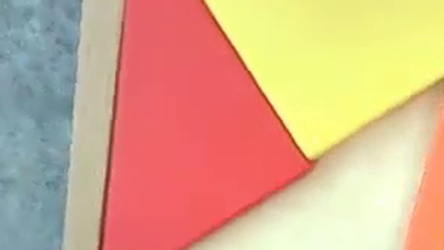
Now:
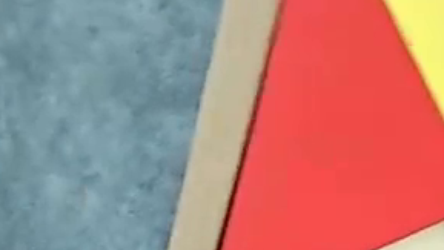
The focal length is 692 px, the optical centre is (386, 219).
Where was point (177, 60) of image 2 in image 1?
[65, 73]
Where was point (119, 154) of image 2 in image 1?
[29, 158]
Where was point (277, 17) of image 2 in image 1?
[123, 24]
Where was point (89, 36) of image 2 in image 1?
out of view
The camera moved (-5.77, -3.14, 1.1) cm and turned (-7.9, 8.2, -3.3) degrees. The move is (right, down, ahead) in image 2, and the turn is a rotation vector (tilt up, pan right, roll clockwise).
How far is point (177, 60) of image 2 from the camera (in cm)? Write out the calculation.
Same point in image 1: (65, 73)
Lens distortion: small
With the camera's turn undone = (65, 73) rotated by (7.9, -8.2, 3.3) degrees = (-70, -72)
Shift in x = -70 - 177 = -247 px
Pixels from centre = -70 - 386 = -456 px
Depth = (focal length * move right - pixels from centre * move ahead) / shift = (692 * (-5.77) - (-456) * 1.1) / (-247) = (-3992.84 - (-501.6)) / (-247) = -3491.24 / (-247) = 14.1 cm
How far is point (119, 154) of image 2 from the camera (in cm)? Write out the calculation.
Same point in image 1: (29, 158)
Lens distortion: small
With the camera's turn undone = (29, 158) rotated by (7.9, -8.2, 3.3) degrees = (-111, 23)
Shift in x = -111 - 119 = -230 px
Pixels from centre = -111 - 386 = -497 px
Depth = (focal length * move right - pixels from centre * move ahead) / shift = (692 * (-5.77) - (-497) * 1.1) / (-230) = (-3992.84 - (-546.7)) / (-230) = -3446.14 / (-230) = 15.0 cm
